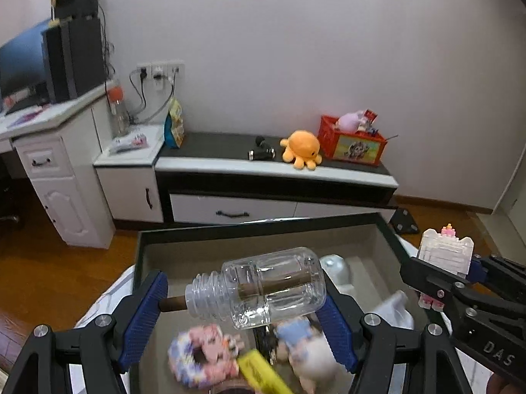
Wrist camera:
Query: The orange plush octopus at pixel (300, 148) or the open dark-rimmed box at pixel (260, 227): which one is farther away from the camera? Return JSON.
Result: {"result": "orange plush octopus"}
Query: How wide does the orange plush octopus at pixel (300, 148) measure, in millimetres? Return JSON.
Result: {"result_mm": 173}
